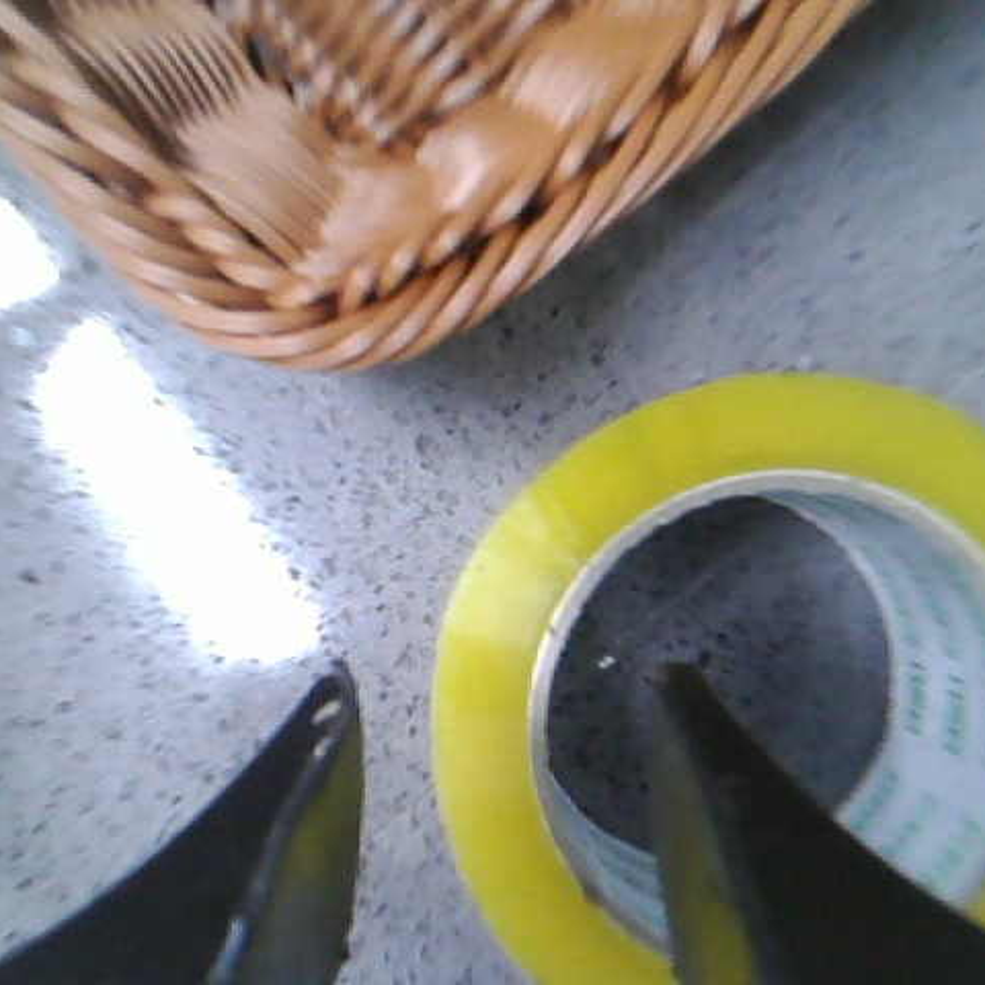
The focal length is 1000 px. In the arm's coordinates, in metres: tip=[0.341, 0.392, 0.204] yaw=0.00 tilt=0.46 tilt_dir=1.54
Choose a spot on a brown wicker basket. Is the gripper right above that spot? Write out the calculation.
Brown wicker basket: pixel (327, 179)
Spot straight below the gripper: (497, 703)
Offset right in the picture ≈ -0.025 m
Offset up in the picture ≈ 0.086 m
Picture right, in the arm's axes = (cos(yaw), sin(yaw)) = (cos(0.00), sin(0.00)) = (1.000, 0.000)
Picture up, in the arm's axes = (-sin(yaw), cos(yaw)) = (0.000, 1.000)
Move = offset right × picture right + offset up × picture up = -0.025 × (1.000, 0.000) + 0.086 × (0.000, 1.000) = (-0.025, 0.086) m
New position = tip + move = (0.341, 0.392) + (-0.025, 0.086) = (0.316, 0.478) m
Distance to move = √((-0.025)² + 0.086²) = 0.090 m
Lined up (within 0.02 m)? 0.090 ≥ 0.02, so no
